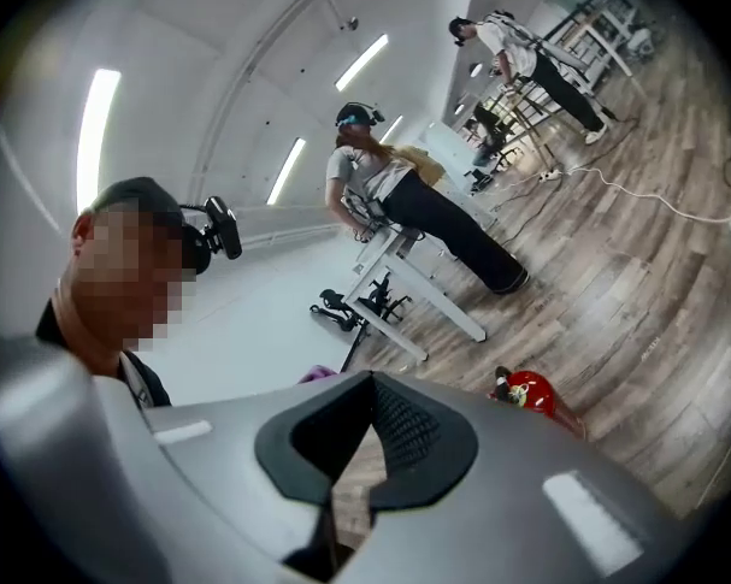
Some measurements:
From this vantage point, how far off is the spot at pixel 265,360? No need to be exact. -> 2.2 metres.
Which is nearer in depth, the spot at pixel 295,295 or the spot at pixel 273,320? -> The spot at pixel 273,320.
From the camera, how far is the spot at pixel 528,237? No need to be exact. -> 1.0 metres.
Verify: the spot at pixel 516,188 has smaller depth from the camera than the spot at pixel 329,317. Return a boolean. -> True
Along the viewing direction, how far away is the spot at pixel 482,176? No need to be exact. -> 3.0 metres.
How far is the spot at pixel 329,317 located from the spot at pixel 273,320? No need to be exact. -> 1.0 metres.
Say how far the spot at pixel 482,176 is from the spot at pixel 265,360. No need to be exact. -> 5.1 metres.
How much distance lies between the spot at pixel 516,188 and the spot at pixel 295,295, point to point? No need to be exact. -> 3.7 metres.
